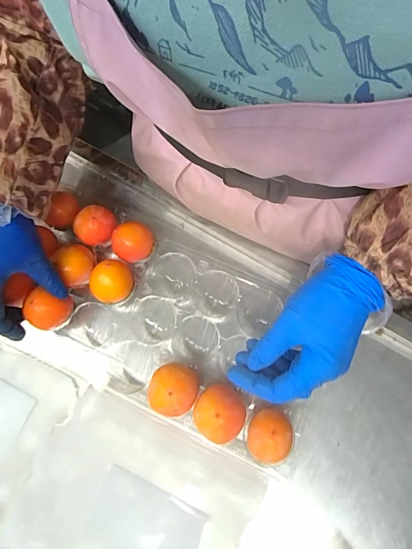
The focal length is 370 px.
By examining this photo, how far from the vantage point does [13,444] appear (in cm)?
39.4

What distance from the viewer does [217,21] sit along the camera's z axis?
150 millimetres

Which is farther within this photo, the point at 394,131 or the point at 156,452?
the point at 156,452

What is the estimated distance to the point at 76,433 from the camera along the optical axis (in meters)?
0.37

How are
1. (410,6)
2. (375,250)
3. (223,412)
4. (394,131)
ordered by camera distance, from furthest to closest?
(223,412) > (375,250) > (394,131) > (410,6)

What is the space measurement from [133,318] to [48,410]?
113mm

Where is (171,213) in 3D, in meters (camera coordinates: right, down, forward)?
(-0.039, -0.075, 0.430)

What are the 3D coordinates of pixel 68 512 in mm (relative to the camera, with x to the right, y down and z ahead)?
(-114, 195, 362)

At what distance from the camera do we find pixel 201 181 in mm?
330

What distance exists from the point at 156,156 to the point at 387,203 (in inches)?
8.47

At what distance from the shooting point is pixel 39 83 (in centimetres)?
29.9

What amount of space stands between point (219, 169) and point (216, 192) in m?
0.02

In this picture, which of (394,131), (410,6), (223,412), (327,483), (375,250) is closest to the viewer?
(410,6)

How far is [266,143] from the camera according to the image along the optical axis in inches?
6.92

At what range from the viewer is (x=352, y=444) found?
0.37 metres

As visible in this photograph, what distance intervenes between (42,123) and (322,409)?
1.182 feet

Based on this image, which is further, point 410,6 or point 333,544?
point 333,544

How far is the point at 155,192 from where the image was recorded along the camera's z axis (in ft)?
1.42

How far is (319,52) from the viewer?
14.1 cm

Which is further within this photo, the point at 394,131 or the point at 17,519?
the point at 17,519

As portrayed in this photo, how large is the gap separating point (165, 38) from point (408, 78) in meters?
0.12

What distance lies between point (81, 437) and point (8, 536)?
85 millimetres

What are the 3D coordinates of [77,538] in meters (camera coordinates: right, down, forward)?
(-0.105, 0.213, 0.360)
